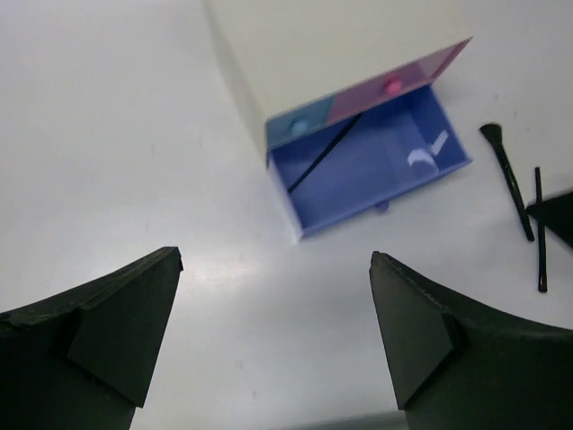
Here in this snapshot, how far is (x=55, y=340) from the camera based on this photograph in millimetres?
71

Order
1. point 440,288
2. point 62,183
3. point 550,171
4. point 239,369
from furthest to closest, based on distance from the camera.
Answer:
point 550,171
point 62,183
point 239,369
point 440,288

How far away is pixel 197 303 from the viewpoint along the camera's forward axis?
44.6cm

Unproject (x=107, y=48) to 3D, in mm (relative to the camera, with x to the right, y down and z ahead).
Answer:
(-257, -239, 504)

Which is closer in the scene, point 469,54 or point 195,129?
point 195,129

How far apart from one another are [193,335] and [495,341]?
0.428 meters

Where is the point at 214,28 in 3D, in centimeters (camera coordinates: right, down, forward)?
(-7.5, -19.5, 36.8)

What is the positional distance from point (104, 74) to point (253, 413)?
0.496 metres

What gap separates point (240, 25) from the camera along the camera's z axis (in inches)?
13.50

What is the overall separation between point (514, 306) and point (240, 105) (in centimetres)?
44.2

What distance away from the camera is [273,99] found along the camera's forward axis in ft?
1.080

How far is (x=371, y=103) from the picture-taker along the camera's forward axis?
408mm

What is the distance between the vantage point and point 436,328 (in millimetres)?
82

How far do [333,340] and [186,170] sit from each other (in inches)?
11.57

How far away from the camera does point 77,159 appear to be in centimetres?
47.3

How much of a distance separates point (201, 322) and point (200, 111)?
284 millimetres

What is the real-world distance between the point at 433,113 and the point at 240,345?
38.4 cm

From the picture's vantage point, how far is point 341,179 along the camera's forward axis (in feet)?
1.579

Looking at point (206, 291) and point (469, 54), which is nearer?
point (206, 291)

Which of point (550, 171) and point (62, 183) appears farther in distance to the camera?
point (550, 171)

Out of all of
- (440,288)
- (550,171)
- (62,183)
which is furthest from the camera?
(550,171)

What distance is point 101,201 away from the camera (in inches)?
18.26

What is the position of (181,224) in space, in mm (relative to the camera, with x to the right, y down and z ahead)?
(-138, 12, 463)
